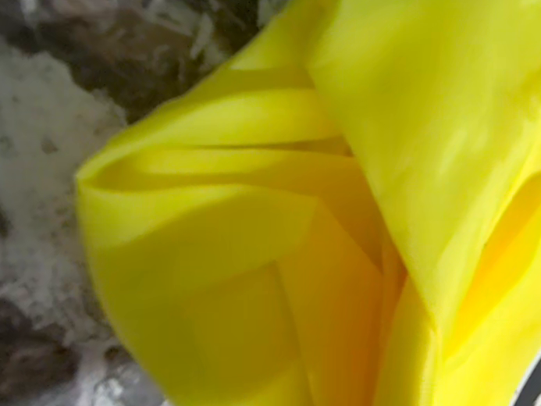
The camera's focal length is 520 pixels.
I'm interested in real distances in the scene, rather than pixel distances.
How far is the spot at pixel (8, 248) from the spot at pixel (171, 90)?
3.5 cm

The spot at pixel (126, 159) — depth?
9.5 cm

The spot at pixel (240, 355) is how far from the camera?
10.0 cm

